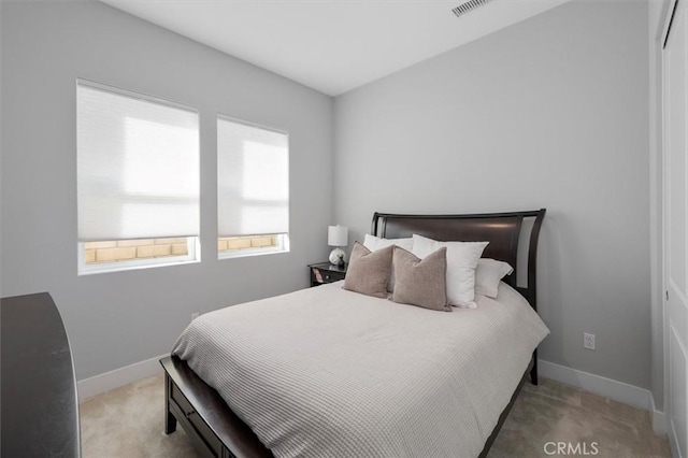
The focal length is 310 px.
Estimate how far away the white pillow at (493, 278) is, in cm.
224.4
